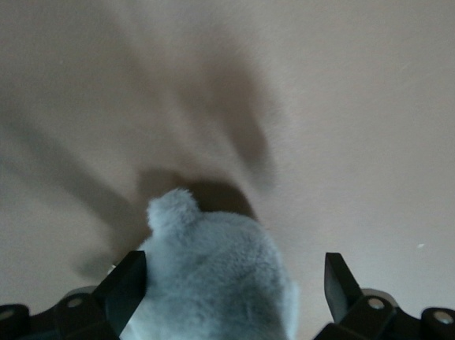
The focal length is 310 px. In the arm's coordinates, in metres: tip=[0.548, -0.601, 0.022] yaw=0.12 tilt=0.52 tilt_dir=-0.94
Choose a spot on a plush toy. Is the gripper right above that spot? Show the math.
Plush toy: at (217, 277)
Going straight down, the gripper lands at: (225, 234)
Offset right in the picture ≈ -0.012 m
Offset up in the picture ≈ 0.021 m, ignoring height (the point only appears below the landing spot because of the viewpoint)
Picture right, in the arm's axes = (cos(yaw), sin(yaw)) = (cos(0.12), sin(0.12)) = (0.993, 0.120)
Picture up, in the arm's axes = (-sin(yaw), cos(yaw)) = (-0.120, 0.993)
Move = offset right × picture right + offset up × picture up = -0.012 × (0.993, 0.120) + 0.021 × (-0.120, 0.993) = (-0.014, 0.019) m
Goal = tip + move = (0.548, -0.601) + (-0.014, 0.019) = (0.534, -0.582) m
Distance to move = √((-0.014)² + 0.019²) = 0.024 m
Lined up (within 0.02 m)? 0.024 ≥ 0.02, so no
